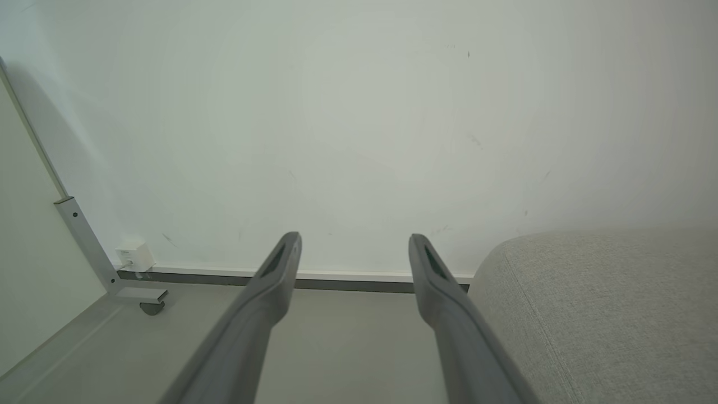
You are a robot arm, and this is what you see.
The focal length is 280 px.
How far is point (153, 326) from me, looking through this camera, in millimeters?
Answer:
775
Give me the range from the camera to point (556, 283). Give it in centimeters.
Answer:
30.9
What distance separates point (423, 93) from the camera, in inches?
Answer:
21.5
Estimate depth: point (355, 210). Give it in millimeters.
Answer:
698
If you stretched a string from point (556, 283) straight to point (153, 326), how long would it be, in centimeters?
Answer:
97.6
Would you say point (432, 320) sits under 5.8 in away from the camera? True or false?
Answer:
true
